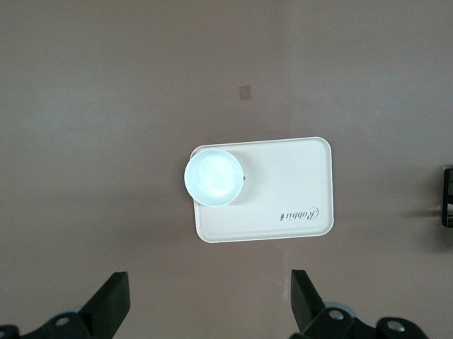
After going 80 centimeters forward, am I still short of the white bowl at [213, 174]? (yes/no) No.
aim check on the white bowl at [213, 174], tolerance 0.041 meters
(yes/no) Yes.
